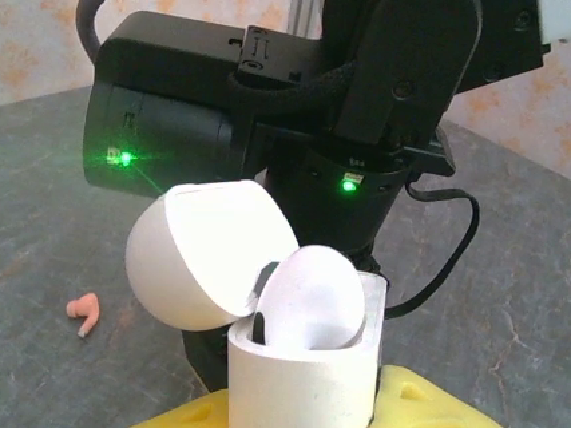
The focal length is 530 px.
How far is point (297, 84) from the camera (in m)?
0.180
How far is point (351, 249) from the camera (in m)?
0.224
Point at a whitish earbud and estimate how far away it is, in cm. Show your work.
Position in the image: (312, 308)
Opposite edges: (260, 298), (363, 298)
Size in pixels = 363 - 260 = 103 px
True size ≈ 1.4 cm
Depth = focal length × true size / size in pixels = 530 × 1.4 / 103 = 7.2 cm
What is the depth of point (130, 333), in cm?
36.9
